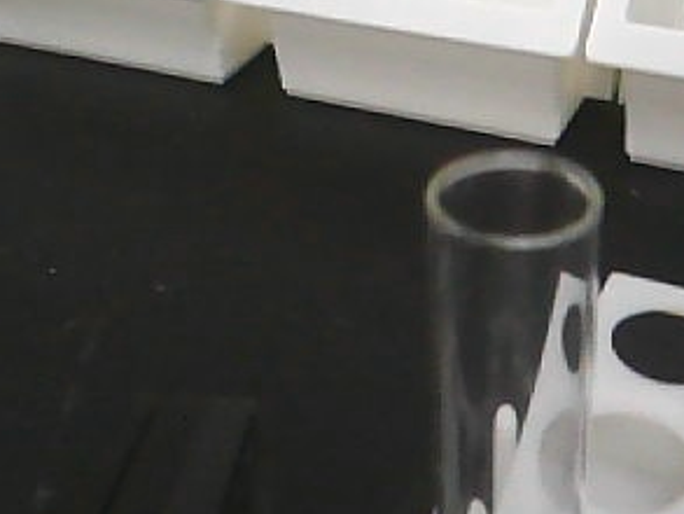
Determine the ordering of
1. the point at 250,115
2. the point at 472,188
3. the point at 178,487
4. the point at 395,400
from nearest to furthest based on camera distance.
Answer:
the point at 178,487, the point at 472,188, the point at 395,400, the point at 250,115

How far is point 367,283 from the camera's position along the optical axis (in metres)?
0.41

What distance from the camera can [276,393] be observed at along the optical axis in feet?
1.19

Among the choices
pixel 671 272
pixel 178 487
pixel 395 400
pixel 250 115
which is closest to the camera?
pixel 178 487

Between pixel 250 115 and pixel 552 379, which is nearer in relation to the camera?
pixel 552 379

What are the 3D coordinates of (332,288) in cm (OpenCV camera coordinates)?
(-0.3, 1.1, 40.5)

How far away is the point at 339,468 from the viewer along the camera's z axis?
0.34m

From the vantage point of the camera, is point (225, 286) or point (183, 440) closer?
point (183, 440)

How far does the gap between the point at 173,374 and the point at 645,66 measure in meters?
0.19

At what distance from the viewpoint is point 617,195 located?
1.437ft

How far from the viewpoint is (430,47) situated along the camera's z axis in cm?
46.4

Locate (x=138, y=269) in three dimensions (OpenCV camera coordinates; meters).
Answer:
(-0.071, 0.004, 0.422)

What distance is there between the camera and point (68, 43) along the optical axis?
0.56 m

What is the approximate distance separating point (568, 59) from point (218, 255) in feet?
0.48

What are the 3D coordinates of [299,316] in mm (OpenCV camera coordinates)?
(-14, 20, 393)

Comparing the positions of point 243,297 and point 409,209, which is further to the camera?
point 409,209

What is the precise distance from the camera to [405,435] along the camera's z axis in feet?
1.13

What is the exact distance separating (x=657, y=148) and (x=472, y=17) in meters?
0.09

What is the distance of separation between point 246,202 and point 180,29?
0.362 feet

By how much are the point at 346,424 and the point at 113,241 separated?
0.438ft

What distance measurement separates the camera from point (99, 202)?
18.10 inches

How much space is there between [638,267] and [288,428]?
0.449ft

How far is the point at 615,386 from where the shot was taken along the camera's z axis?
0.21 m
